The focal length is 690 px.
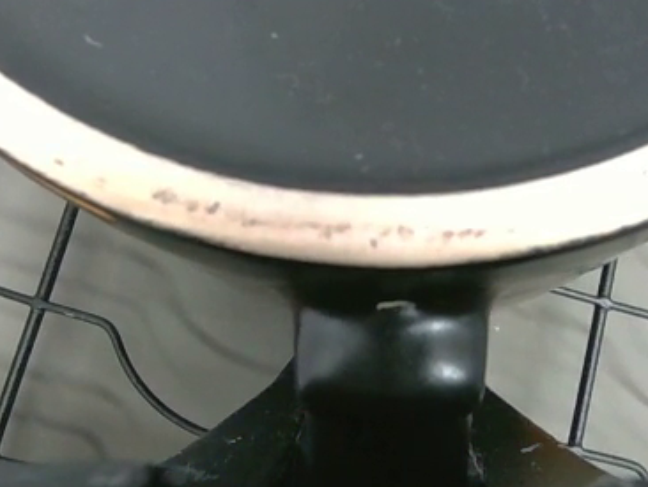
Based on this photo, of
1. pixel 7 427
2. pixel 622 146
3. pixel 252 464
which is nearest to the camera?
pixel 622 146

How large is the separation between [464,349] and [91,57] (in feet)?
0.164

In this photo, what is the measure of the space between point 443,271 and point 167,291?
0.118 m

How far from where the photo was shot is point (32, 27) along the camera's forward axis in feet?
0.226

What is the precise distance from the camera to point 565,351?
6.46 inches

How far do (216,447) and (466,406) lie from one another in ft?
0.102

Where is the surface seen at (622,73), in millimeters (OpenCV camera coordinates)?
(27, -16, 61)

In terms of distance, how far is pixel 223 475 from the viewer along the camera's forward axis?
0.076m

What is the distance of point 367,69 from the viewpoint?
66 millimetres

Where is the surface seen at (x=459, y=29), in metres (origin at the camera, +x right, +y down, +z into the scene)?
(0.013, -0.020, 0.066)

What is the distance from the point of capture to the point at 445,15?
0.066 metres

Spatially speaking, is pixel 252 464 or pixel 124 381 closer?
pixel 252 464

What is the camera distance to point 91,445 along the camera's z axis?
16.3 centimetres

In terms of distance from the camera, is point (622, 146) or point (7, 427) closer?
point (622, 146)

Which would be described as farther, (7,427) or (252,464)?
(7,427)

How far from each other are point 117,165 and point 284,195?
1.5cm

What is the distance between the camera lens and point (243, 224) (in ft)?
0.195

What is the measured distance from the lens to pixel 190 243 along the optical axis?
0.062m

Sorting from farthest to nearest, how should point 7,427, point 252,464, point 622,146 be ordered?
point 7,427
point 252,464
point 622,146

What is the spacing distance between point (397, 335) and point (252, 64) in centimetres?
3.3

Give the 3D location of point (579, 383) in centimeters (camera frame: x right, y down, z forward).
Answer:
(6.2, 3.4, 16.3)

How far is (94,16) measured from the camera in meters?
0.070

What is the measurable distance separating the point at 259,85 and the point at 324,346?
0.099ft
